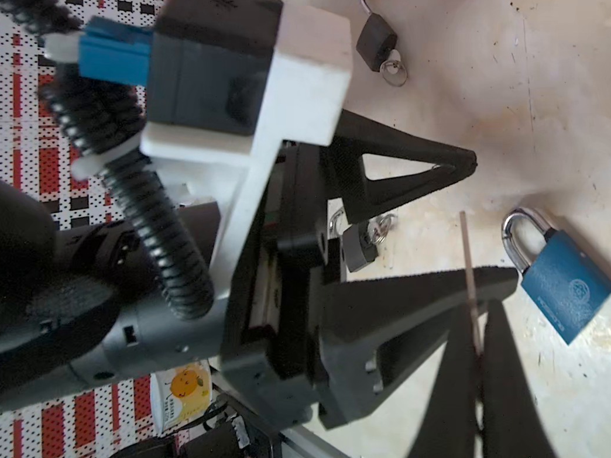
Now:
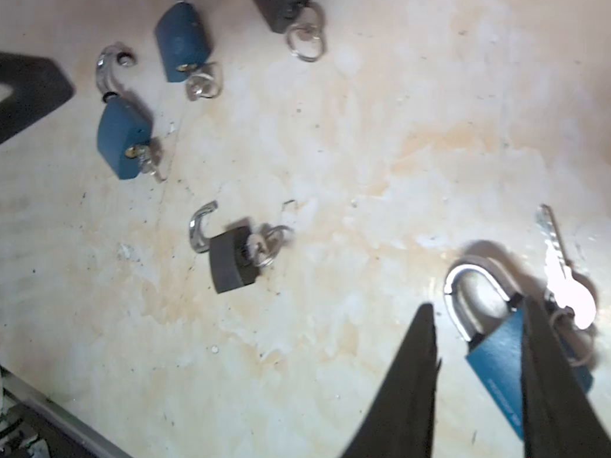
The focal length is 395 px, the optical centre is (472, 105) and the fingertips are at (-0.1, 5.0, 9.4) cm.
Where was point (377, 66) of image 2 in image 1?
[443, 80]
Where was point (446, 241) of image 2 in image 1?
[501, 201]
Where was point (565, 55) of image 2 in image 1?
[565, 43]
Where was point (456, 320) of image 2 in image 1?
[512, 256]
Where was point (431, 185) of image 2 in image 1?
[487, 160]
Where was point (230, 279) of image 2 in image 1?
[358, 260]
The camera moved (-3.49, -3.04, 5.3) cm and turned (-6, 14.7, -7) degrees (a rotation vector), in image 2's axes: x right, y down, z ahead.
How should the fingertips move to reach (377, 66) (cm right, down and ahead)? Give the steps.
In image 1: (443, 80)
Lens distortion: small
Without the rotation = (443, 80) rotated by (6, -14.7, 7) degrees = (342, 25)
Parallax in y = 25 - 66 = -41 px
Pixels from centre = 25 - 105 = -80 px
Depth = (focal length * move down - pixels from centre * move ahead) / parallax = (395 * (-3.04) - (-80) * 5.3) / (-41) = (-1200.8 - (-424)) / (-41) = -776.8 / (-41) = 18.9 cm
Right of the camera = (x - centre x) * depth / focal length = (377 - 472) * 18.9 / 395 = -4.5 cm
Down from the camera = (y - centre y) * depth / focal length = (66 - 105) * 18.9 / 395 = -1.9 cm
From the fingertips = (right, down, depth) - fingertips = (-4.5, -1.9, 18.9) - (-0.1, 5.0, 9.4) = (-4.4, -6.9, 9.5) cm
Between the fingers? no
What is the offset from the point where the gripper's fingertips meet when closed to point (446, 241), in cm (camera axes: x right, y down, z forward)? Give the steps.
In image 1: (501, 201)
Lens distortion: small
Without the rotation = (501, 201) rotated by (6, -14.7, 7) degrees = (390, 156)
Parallax in y = 156 - 241 = -85 px
Pixels from centre = 156 - 105 = 51 px
Depth = (focal length * move down - pixels from centre * move ahead) / parallax = (395 * (-3.04) - 51 * 5.3) / (-85) = (-1200.8 - 270.3) / (-85) = -1471.1 / (-85) = 17.3 cm
Right of the camera: about -1.2 cm
Down from the camera: about 5.6 cm
From the fingertips = (right, down, depth) - fingertips = (-1.2, 5.6, 17.3) - (-0.1, 5.0, 9.4) = (-1.1, 0.6, 7.9) cm
Between the fingers? no
